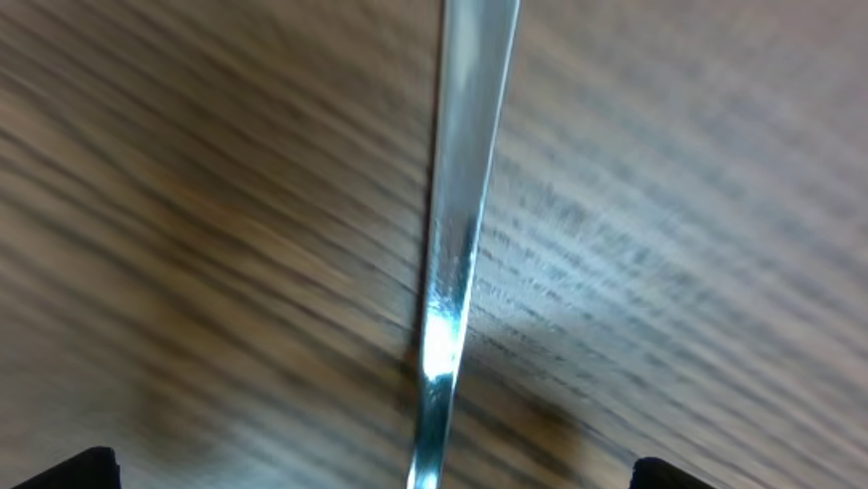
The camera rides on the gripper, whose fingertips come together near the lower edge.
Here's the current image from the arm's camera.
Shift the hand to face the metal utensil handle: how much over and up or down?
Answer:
right by 2.0 cm, up by 6.4 cm
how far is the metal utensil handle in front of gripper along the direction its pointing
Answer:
3.6 cm
